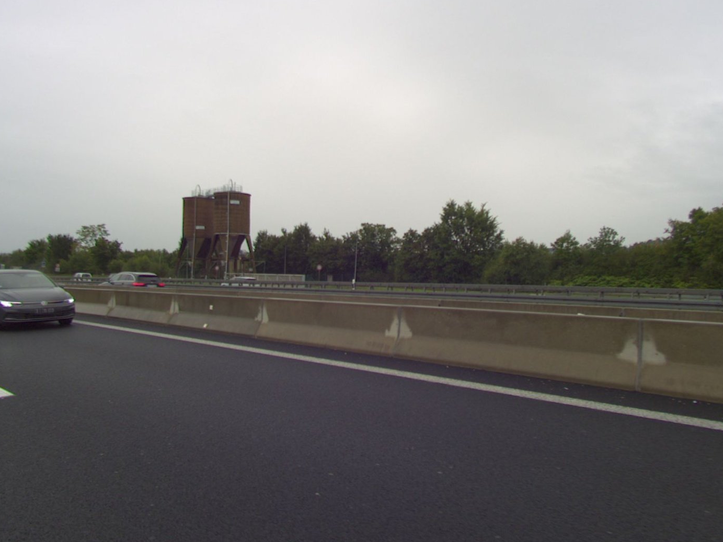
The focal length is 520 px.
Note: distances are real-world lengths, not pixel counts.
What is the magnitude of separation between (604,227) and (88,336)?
7864 centimetres

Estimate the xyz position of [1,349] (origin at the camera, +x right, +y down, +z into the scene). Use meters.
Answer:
(-6.76, 1.44, 9.63)

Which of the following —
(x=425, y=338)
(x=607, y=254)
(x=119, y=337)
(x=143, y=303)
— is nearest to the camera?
(x=425, y=338)

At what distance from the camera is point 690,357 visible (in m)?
5.95

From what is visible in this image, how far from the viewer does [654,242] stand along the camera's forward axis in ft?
261

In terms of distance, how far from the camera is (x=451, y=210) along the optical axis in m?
72.4

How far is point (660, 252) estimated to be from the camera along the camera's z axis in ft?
225

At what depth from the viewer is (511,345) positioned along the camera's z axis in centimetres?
722

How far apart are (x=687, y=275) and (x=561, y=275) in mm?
17250

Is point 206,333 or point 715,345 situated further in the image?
point 206,333

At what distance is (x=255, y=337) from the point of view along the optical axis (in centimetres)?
1067

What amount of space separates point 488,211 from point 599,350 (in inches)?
2556

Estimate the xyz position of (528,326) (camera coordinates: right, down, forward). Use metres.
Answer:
(2.25, 0.73, 7.11)

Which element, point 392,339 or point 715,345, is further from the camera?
point 392,339

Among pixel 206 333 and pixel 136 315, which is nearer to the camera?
pixel 206 333

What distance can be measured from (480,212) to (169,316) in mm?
61219

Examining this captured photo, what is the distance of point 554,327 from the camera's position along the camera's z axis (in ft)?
22.4

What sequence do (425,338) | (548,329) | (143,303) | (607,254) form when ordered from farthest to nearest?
1. (607,254)
2. (143,303)
3. (425,338)
4. (548,329)

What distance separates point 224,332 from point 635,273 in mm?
71272

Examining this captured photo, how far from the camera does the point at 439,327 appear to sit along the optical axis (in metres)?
8.02

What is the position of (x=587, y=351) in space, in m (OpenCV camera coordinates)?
(2.81, 0.97, 6.60)

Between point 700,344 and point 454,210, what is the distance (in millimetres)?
66137

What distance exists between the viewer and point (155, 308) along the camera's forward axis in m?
13.6
